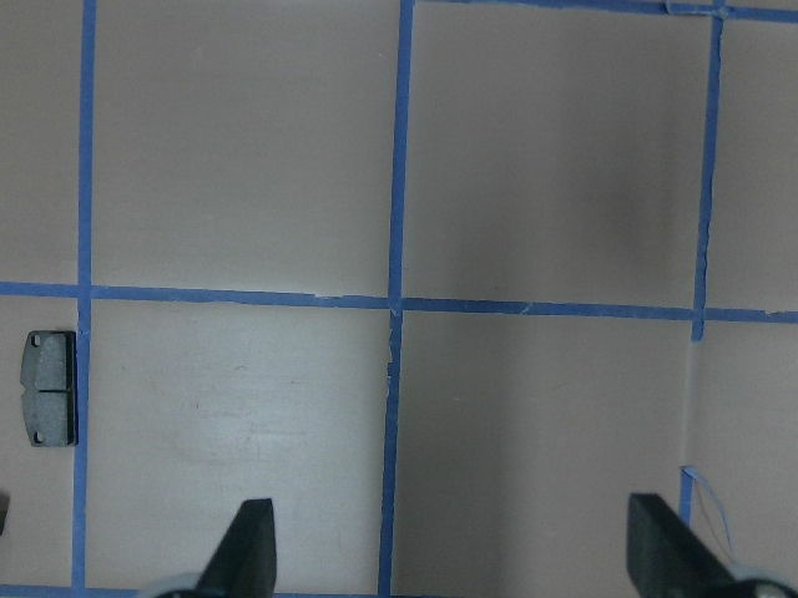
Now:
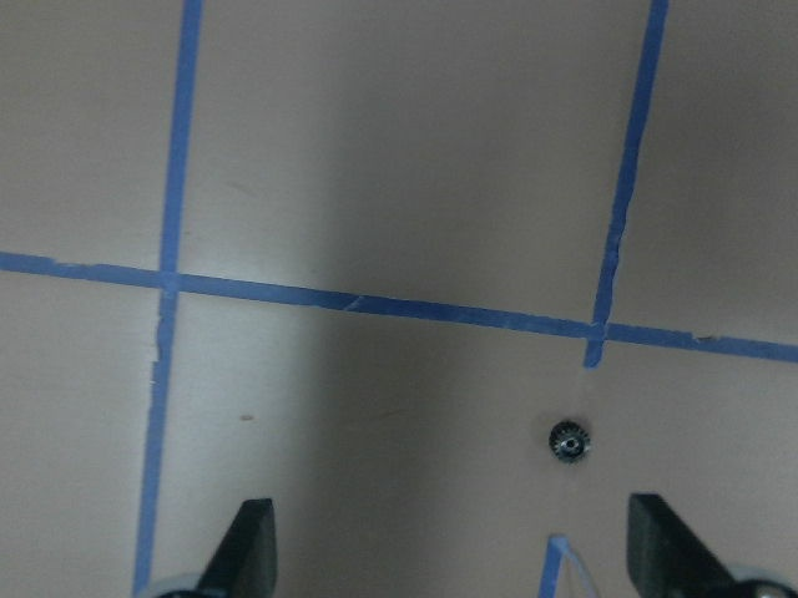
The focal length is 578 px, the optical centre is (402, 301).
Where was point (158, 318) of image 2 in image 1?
[390, 331]
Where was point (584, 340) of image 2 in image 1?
[690, 322]
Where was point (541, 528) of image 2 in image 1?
[674, 463]
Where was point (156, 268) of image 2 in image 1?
[386, 295]
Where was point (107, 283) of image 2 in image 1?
[354, 309]
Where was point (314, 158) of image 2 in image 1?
[493, 211]
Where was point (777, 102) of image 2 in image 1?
out of view
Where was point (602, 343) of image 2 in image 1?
[703, 322]
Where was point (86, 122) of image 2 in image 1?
[336, 200]
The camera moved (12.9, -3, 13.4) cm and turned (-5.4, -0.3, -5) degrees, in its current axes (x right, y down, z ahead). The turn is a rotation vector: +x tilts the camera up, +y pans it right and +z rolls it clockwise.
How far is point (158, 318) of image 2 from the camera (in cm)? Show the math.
In image 1: (390, 331)
Lens distortion: small
With the camera's turn undone = (390, 331) rotated by (5.4, 0.3, 5) degrees = (393, 276)
Disparity in x = 393 - 158 = 235 px
Pixels from centre = 393 - 402 = -9 px
Depth = (focal length * move right - pixels from centre * move ahead) / disparity = (578 * 12.9 - (-9) * 13.4) / 235 = (7456.2 - (-120.6)) / 235 = 7576.8 / 235 = 32.2 cm
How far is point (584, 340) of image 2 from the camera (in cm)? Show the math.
In image 1: (690, 322)
Lens distortion: small
With the camera's turn undone = (690, 322) rotated by (5.4, 0.3, 5) degrees = (693, 293)
Disparity in x = 693 - 584 = 109 px
Pixels from centre = 693 - 402 = 291 px
Depth = (focal length * move right - pixels from centre * move ahead) / disparity = (578 * 12.9 - 291 * 13.4) / 109 = (7456.2 - 3899.4) / 109 = 3556.8 / 109 = 32.6 cm
